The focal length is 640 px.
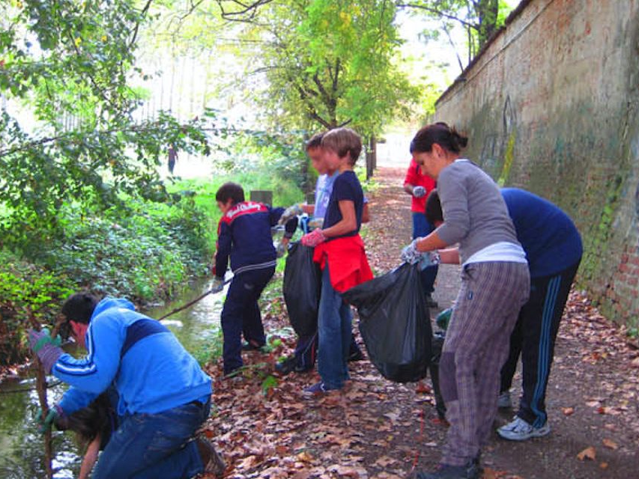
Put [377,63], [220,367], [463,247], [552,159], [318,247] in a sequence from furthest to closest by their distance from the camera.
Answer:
[377,63]
[552,159]
[220,367]
[318,247]
[463,247]

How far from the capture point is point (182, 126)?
23.7 feet

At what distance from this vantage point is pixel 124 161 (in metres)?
7.14

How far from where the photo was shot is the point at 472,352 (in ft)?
10.8

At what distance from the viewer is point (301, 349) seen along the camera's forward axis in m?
5.42

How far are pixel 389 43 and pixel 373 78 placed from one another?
689cm

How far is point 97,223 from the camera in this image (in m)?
11.6

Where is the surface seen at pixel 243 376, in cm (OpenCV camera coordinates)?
(-68, 124, 577)

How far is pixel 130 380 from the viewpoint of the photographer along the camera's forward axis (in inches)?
128

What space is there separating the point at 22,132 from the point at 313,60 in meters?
10.4

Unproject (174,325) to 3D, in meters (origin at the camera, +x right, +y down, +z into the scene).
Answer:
(-2.12, 1.27, 9.35)

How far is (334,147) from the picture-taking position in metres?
4.59

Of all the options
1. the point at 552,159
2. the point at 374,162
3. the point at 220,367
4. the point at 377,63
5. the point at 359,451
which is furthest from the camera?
the point at 374,162

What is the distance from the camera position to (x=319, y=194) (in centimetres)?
496

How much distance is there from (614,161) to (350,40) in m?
6.49

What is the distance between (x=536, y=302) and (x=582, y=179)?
482cm

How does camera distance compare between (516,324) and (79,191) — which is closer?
(516,324)

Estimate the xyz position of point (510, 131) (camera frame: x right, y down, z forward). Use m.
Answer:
(3.75, -2.13, 12.60)

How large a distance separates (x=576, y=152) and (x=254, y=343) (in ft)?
16.0

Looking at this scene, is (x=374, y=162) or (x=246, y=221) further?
(x=374, y=162)

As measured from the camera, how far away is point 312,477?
148 inches

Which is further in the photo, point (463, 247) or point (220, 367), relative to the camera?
point (220, 367)

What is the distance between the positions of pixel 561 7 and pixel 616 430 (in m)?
6.95
